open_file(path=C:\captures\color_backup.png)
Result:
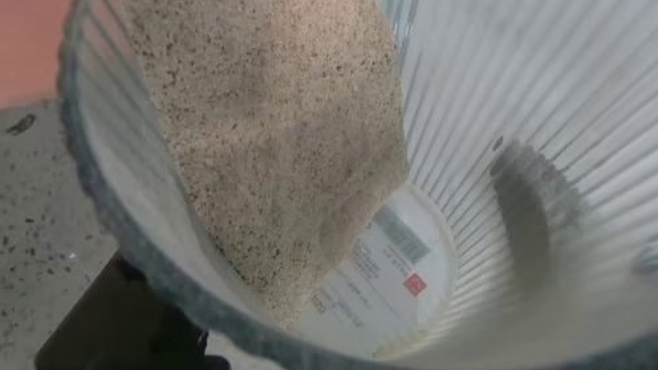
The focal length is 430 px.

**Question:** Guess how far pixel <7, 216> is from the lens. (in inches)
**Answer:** About 6.6 inches

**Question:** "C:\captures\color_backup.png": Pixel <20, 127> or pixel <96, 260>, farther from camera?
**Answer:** Pixel <96, 260>

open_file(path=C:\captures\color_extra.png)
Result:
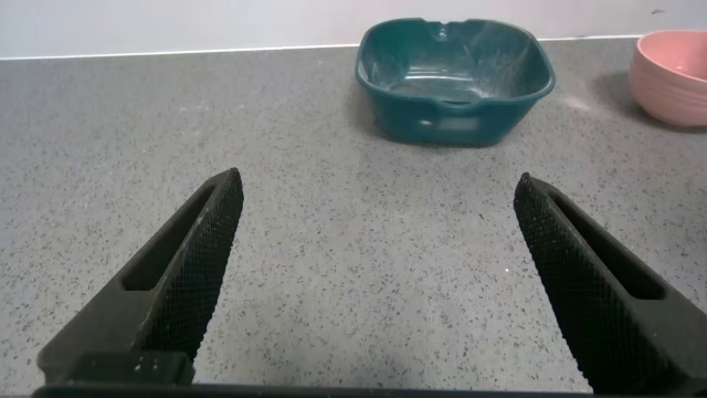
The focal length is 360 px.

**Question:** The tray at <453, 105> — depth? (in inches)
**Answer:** About 14.0 inches

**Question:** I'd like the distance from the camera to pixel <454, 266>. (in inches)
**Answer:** About 11.9 inches

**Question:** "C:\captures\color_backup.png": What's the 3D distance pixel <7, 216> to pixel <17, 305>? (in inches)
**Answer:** About 1.6 inches

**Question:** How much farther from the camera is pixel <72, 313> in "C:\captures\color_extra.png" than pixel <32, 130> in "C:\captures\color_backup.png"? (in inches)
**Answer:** 4.5 inches

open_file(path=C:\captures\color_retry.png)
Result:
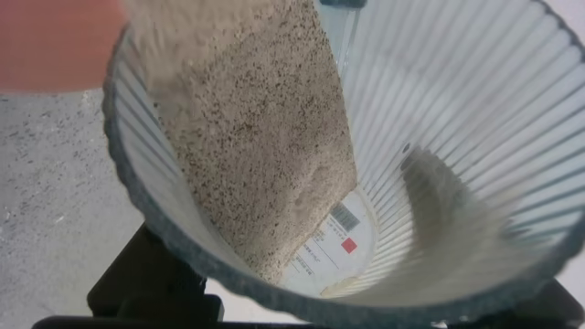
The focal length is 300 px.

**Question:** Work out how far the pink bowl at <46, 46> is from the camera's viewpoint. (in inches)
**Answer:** About 3.6 inches

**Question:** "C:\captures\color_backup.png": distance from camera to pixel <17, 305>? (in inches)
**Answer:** About 7.1 inches

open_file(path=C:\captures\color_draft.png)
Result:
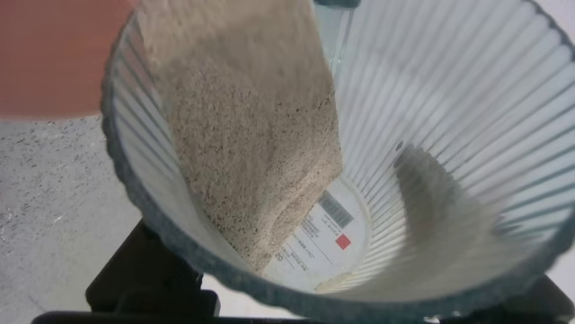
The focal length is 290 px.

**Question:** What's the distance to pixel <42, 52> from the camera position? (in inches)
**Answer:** About 3.7 inches

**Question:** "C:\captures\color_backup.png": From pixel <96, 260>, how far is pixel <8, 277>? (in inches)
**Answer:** About 1.5 inches

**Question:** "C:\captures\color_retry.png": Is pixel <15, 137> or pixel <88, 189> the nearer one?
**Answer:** Pixel <15, 137>

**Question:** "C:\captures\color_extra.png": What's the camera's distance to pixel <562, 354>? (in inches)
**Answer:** About 9.9 inches

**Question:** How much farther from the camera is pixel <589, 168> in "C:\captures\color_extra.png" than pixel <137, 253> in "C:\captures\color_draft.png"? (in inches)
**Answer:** 12.1 inches

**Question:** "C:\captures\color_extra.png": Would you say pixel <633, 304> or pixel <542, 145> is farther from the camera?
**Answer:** Pixel <542, 145>

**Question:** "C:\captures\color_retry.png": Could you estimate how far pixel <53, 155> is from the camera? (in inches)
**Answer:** About 8.4 inches

